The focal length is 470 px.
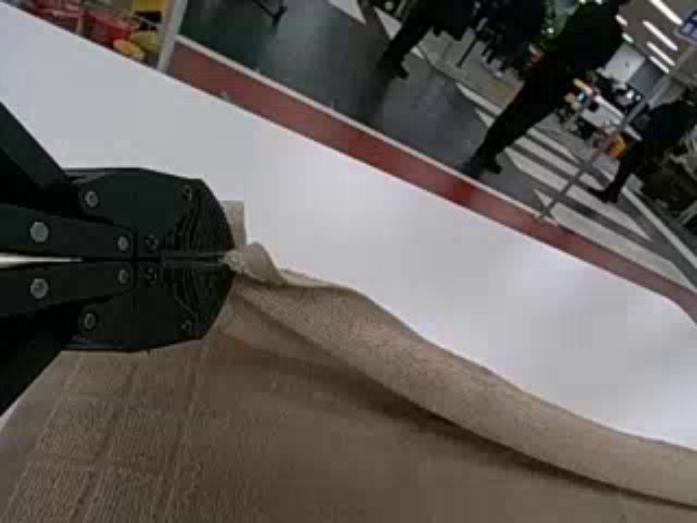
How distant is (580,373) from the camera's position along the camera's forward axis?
19.24 inches

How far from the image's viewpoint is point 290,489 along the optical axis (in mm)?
249

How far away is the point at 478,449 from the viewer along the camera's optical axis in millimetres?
327

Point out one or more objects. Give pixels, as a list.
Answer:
- towel (388, 358)

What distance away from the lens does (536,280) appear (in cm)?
62.0

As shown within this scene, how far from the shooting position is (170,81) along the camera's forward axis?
52.1cm

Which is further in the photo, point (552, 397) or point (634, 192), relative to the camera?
point (634, 192)

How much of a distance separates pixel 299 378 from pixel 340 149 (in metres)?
2.561

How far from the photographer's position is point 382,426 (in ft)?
1.010

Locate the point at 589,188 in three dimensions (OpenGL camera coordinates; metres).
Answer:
(2.919, 0.885, -5.456)

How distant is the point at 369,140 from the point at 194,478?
299.2cm

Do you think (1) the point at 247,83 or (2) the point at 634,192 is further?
(2) the point at 634,192

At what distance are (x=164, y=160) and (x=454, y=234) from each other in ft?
1.143

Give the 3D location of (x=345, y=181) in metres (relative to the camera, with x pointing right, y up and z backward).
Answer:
(-0.003, 0.092, -0.552)

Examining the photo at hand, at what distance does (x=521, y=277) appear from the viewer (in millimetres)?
597

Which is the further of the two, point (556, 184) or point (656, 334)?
point (556, 184)

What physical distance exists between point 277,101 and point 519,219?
188.7 cm

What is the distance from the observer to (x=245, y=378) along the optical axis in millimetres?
286
